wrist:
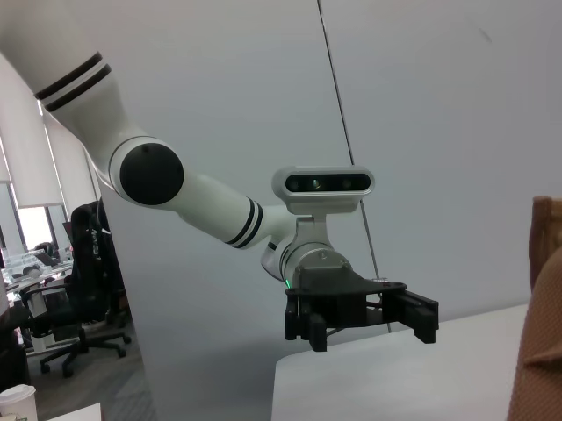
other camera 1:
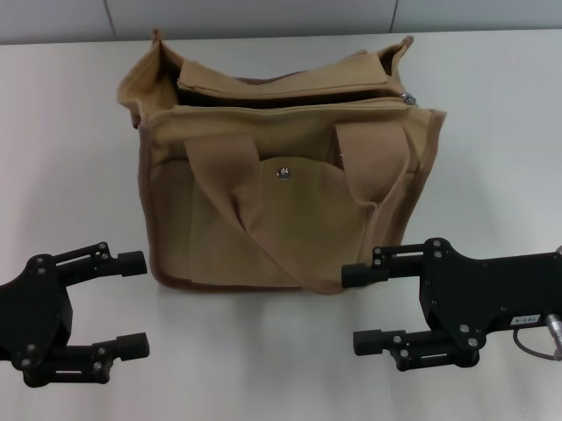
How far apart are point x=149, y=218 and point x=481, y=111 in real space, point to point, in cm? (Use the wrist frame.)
About 51.7 cm

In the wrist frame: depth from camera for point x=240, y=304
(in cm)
About 80.2 cm

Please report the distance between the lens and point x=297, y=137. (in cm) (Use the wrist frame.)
About 78.4 cm

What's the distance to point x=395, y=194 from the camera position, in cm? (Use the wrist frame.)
About 80.5 cm

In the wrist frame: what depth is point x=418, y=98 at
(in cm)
About 79.3 cm

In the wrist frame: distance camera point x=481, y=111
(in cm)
About 80.1 cm

